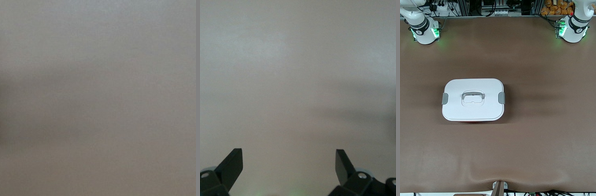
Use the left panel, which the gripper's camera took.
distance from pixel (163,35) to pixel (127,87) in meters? Approx. 0.120 m.
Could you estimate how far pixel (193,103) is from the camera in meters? Approx. 0.632 m.
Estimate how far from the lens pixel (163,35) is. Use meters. Approx. 0.597 m.
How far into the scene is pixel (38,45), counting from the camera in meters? Approx. 0.586 m.
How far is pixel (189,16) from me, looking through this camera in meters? Approx. 0.593 m.
